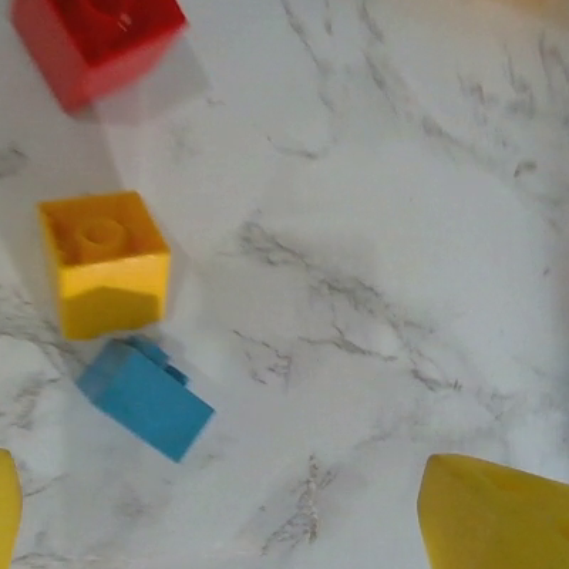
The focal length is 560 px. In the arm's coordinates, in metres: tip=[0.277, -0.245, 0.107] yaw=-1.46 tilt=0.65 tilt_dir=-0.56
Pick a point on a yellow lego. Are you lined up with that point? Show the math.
Yellow lego: pixel (107, 252)
Spot straight below the gripper: (121, 410)
Error right in the picture ≈ -0.003 m
Error up in the picture ≈ 0.044 m
Picture right, in the arm's axes = (cos(yaw), sin(yaw)) = (cos(-1.46), sin(-1.46)) = (0.111, -0.994)
Picture up, in the arm's axes = (-sin(yaw), cos(yaw)) = (0.994, 0.111)
Move = error right * picture right + error up * picture up = -0.003 * (0.111, -0.994) + 0.044 * (0.994, 0.111) = (0.043, 0.008) m
Target = tip + move = (0.277, -0.245) + (0.043, 0.008) = (0.320, -0.237) m
Distance to move = sqrt(0.043^2 + 0.008^2) = 0.044 m
Lined up (within 0.02 m)? 0.044 >= 0.02, so no
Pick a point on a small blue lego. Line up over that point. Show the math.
Small blue lego: pixel (133, 381)
Spot straight below the gripper: (121, 410)
Error right in the picture ≈ 0.003 m
Error up in the picture ≈ 0.008 m
Picture right, in the arm's axes = (cos(yaw), sin(yaw)) = (cos(-1.46), sin(-1.46)) = (0.111, -0.994)
Picture up, in the arm's axes = (-sin(yaw), cos(yaw)) = (0.994, 0.111)
Move = error right * picture right + error up * picture up = 0.003 * (0.111, -0.994) + 0.008 * (0.994, 0.111) = (0.008, -0.002) m
Target = tip + move = (0.277, -0.245) + (0.008, -0.002) = (0.285, -0.247) m
Distance to move = sqrt(0.008^2 + (-0.002)^2) = 0.008 m
Lined up to begin with (within 0.02 m)? 0.008 < 0.02, so yes
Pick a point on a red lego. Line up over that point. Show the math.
Red lego: pixel (94, 26)
Spot straight below the gripper: (121, 410)
Error right in the picture ≈ -0.010 m
Error up in the picture ≈ 0.100 m
Picture right, in the arm's axes = (cos(yaw), sin(yaw)) = (cos(-1.46), sin(-1.46)) = (0.111, -0.994)
Picture up, in the arm's axes = (-sin(yaw), cos(yaw)) = (0.994, 0.111)
Move = error right * picture right + error up * picture up = -0.010 * (0.111, -0.994) + 0.100 * (0.994, 0.111) = (0.098, 0.021) m
Target = tip + move = (0.277, -0.245) + (0.098, 0.021) = (0.375, -0.224) m
Distance to move = sqrt(0.098^2 + 0.021^2) = 0.100 m
Lined up to begin with (within 0.02 m)? 0.100 >= 0.02, so no
